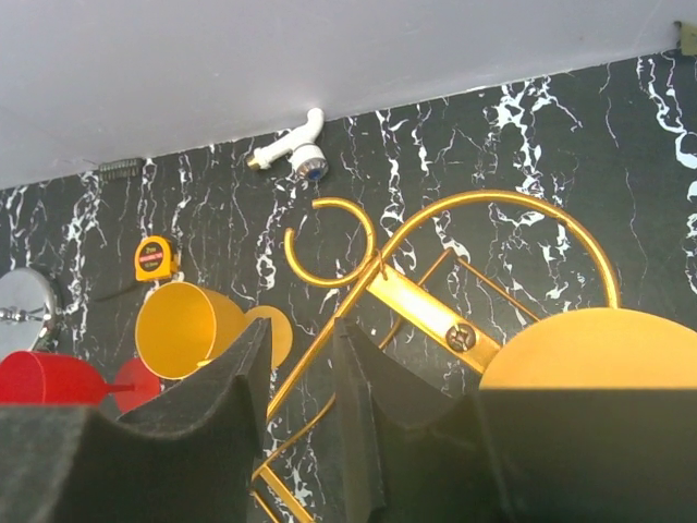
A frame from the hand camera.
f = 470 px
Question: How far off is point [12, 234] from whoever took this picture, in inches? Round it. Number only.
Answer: 28

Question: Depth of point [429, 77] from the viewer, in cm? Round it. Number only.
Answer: 52

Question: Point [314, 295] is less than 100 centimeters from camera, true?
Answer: yes

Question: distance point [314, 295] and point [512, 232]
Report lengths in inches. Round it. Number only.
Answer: 9

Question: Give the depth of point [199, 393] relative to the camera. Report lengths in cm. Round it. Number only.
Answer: 9

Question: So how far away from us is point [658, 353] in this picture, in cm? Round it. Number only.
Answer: 14

